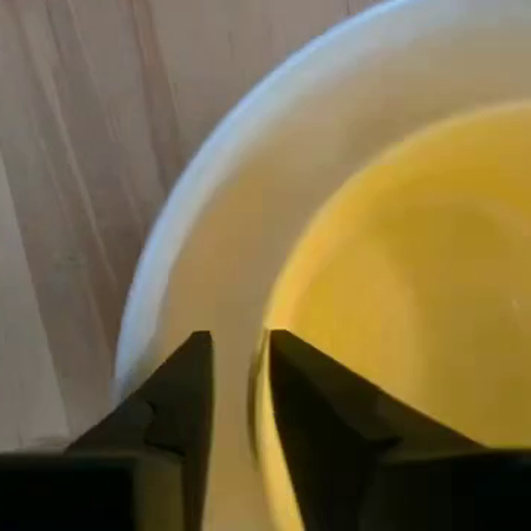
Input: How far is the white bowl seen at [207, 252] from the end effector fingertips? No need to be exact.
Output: 3 cm.
